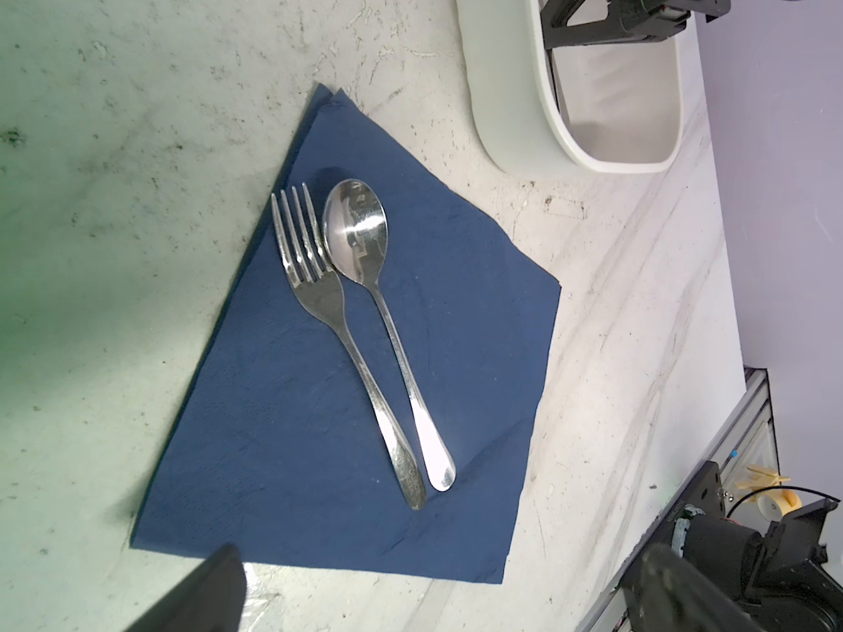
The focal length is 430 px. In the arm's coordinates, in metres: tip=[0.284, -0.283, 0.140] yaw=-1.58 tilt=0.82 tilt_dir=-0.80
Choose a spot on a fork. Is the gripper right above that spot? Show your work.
Fork: at (348, 345)
Where the gripper would land: (280, 470)
Error right in the picture ≈ 0.030 m
Error up in the picture ≈ 0.053 m
Picture right, in the arm's axes = (cos(yaw), sin(yaw)) = (cos(-1.58), sin(-1.58)) = (-0.009, -1.000)
Picture up, in the arm's axes = (-sin(yaw), cos(yaw)) = (1.000, -0.009)
Move = error right × picture right + error up × picture up = 0.030 × (-0.009, -1.000) + 0.053 × (1.000, -0.009) = (0.053, -0.030) m
New position = tip + move = (0.284, -0.283) + (0.053, -0.030) = (0.337, -0.313) m
Length of the move = √(0.053² + (-0.030)²) = 0.061 m
Lined up (within 0.02 m)? 0.061 ≥ 0.02, so no
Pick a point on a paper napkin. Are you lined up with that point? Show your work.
Paper napkin: at (281, 427)
Where the gripper would land: (280, 470)
Error right in the picture ≈ 0.000 m
Error up in the picture ≈ 0.018 m
Picture right, in the arm's axes = (cos(yaw), sin(yaw)) = (cos(-1.58), sin(-1.58)) = (-0.009, -1.000)
Picture up, in the arm's axes = (-sin(yaw), cos(yaw)) = (1.000, -0.009)
Move = error right × picture right + error up × picture up = 0.000 × (-0.009, -1.000) + 0.018 × (1.000, -0.009) = (0.018, 0.000) m
New position = tip + move = (0.284, -0.283) + (0.018, 0.000) = (0.302, -0.283) m
Length of the move = √(0.018² + 0.000²) = 0.018 m
Lined up (within 0.02 m)? 0.018 < 0.02, so yes
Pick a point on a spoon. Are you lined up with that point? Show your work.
Spoon: at (392, 342)
Where the gripper would land: (280, 470)
Error right in the picture ≈ 0.055 m
Error up in the picture ≈ 0.056 m
Picture right, in the arm's axes = (cos(yaw), sin(yaw)) = (cos(-1.58), sin(-1.58)) = (-0.009, -1.000)
Picture up, in the arm's axes = (-sin(yaw), cos(yaw)) = (1.000, -0.009)
Move = error right × picture right + error up × picture up = 0.055 × (-0.009, -1.000) + 0.056 × (1.000, -0.009) = (0.056, -0.056) m
New position = tip + move = (0.284, -0.283) + (0.056, -0.056) = (0.340, -0.339) m
Length of the move = √(0.056² + (-0.056)²) = 0.079 m
Lined up (within 0.02 m)? 0.079 ≥ 0.02, so no
